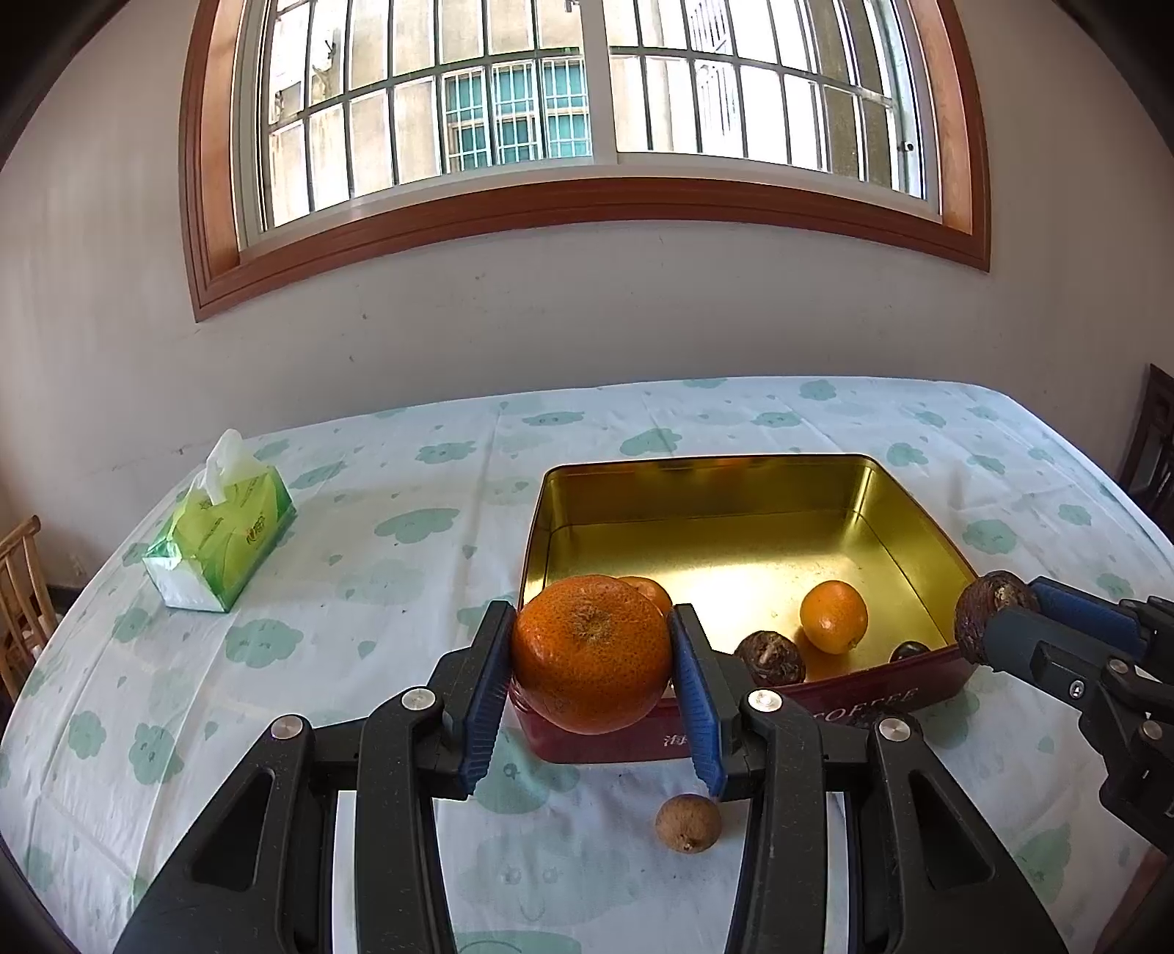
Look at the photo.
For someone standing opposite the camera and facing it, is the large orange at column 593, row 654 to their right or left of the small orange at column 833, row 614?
right
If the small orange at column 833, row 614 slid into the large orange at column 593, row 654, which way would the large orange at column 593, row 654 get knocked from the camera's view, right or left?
left
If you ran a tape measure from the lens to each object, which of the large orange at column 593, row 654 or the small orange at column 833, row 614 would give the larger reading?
the small orange
